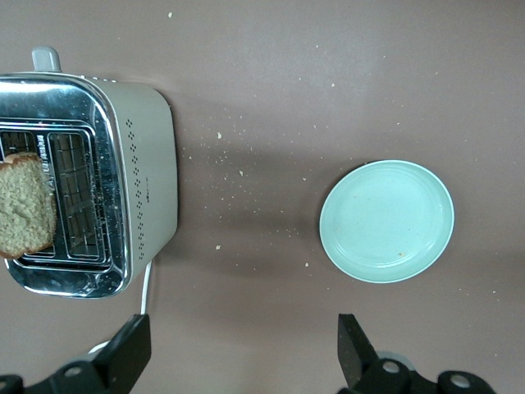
Relative to the end effector, the silver toaster at (90, 188) falls on the left.
The forward offset of the silver toaster at (90, 188) from the gripper's fingertips along the gripper's pointing direction is 6.7 inches.
